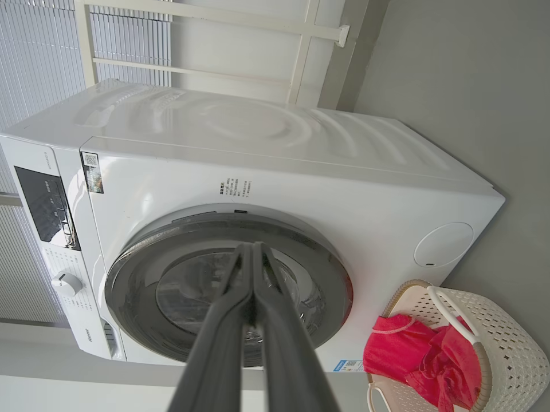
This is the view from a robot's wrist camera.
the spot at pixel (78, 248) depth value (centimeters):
46
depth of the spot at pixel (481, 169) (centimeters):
59
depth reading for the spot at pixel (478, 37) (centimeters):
64
